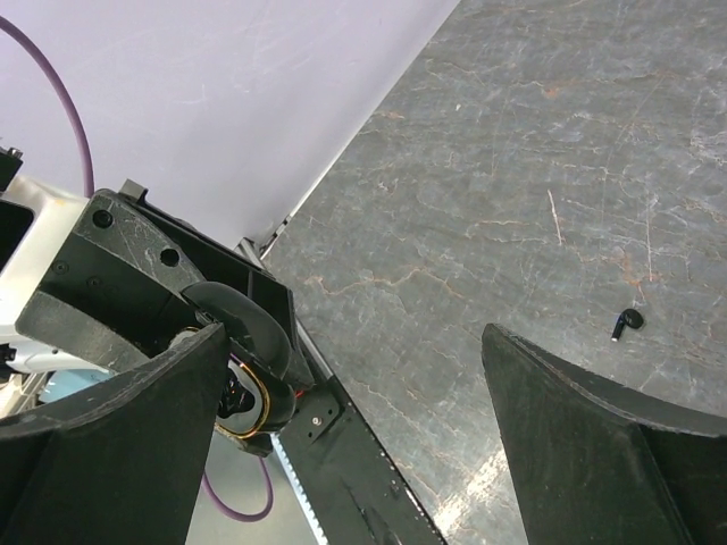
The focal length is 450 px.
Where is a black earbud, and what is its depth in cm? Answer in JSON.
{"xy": [632, 318], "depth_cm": 38.2}
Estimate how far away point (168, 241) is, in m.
0.190
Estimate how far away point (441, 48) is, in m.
0.674
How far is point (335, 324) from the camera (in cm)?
60.3
